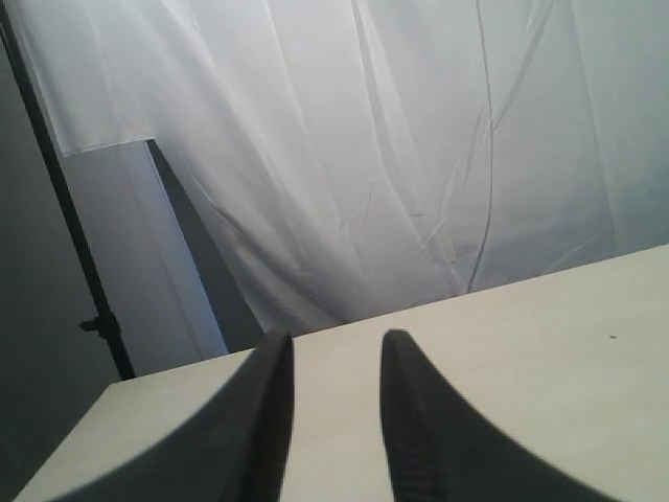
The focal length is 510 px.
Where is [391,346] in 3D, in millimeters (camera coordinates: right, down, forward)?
(12, 25, 106)

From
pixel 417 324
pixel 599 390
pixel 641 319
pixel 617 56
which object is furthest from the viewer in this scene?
pixel 617 56

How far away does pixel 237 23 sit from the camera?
2.295 ft

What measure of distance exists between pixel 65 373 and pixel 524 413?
0.840 m

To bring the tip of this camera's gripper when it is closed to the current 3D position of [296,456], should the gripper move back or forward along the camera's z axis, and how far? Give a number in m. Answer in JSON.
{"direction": "forward", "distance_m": 0.323}

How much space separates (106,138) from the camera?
772 millimetres

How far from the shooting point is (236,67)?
717mm

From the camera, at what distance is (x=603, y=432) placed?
377 millimetres

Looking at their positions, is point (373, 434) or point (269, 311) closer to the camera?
point (373, 434)

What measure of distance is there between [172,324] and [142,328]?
0.052 metres

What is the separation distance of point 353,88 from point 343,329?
12.81 inches

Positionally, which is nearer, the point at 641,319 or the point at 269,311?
the point at 641,319

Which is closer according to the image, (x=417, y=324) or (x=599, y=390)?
(x=599, y=390)

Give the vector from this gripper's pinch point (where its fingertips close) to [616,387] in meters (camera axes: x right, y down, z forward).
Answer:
(0.225, 0.097, 0.298)

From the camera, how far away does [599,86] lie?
26.81 inches

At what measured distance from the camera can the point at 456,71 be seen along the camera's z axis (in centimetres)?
68.9

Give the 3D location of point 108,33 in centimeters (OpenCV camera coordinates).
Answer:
(-31.4, -26.9, 72.3)

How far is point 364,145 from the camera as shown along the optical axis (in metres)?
0.728

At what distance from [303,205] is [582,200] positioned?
39.3 cm

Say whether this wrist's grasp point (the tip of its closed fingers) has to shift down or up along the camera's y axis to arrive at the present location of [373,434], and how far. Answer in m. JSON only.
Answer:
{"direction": "down", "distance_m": 0.145}

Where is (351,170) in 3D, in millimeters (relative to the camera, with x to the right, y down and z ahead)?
(26, -81, 740)

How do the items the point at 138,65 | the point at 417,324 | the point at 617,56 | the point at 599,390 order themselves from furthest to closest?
the point at 138,65, the point at 617,56, the point at 417,324, the point at 599,390

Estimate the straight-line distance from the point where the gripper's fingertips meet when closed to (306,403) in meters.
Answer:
0.419

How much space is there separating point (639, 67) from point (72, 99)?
2.531ft

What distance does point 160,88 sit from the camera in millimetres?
744

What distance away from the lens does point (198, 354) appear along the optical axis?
0.965 m

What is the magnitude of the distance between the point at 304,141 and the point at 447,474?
0.690 meters
